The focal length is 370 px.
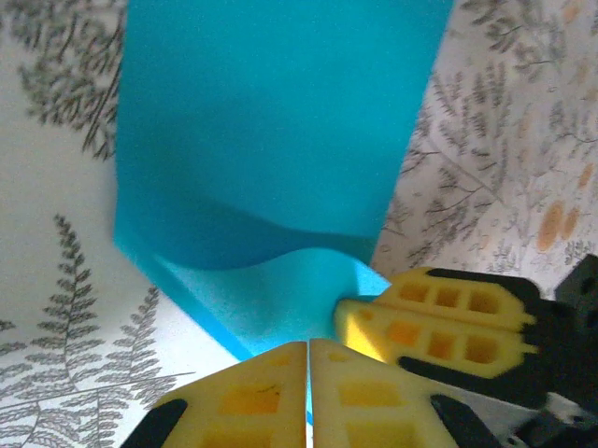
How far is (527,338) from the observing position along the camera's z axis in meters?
0.109

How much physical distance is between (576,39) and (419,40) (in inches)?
5.59

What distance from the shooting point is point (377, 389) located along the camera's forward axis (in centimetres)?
7.1

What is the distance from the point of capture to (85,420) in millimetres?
99

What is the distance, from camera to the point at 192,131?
0.093 meters

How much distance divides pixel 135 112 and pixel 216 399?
0.066 metres

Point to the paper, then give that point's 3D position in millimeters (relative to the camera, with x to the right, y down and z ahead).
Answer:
(270, 121), at (-9, -30, 106)

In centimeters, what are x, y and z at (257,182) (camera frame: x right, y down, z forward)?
(-1.3, -1.3, 10.8)

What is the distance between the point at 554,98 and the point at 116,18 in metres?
0.232

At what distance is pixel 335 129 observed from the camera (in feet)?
0.394

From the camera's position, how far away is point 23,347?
0.085 metres

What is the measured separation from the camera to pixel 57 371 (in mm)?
91

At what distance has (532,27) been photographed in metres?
0.175

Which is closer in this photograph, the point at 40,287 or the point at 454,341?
the point at 40,287

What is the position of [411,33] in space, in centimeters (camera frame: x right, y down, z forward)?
(3.9, -6.8, 12.8)

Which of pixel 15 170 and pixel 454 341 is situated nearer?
pixel 15 170

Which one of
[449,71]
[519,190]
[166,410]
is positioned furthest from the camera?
[519,190]

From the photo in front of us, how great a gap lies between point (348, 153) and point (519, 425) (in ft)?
0.311
